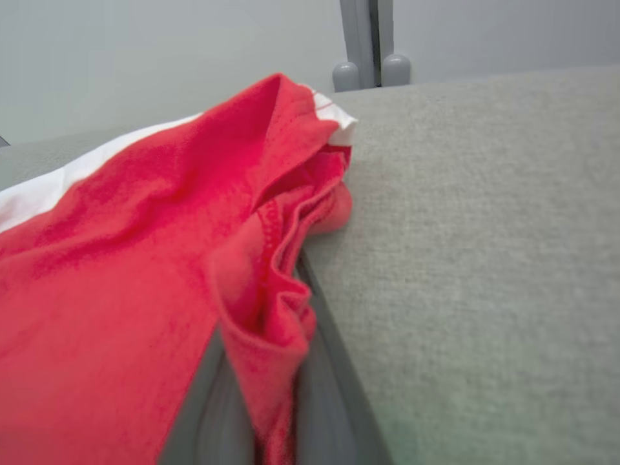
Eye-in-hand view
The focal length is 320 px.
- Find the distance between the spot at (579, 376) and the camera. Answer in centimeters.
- 8.7 centimeters
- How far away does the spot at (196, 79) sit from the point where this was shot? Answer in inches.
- 20.5 inches
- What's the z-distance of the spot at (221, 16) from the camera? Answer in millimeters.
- 430 millimeters
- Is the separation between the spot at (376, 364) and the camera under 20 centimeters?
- yep
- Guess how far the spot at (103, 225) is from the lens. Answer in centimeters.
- 12.7 centimeters
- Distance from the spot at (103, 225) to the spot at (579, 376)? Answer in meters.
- 0.170 meters
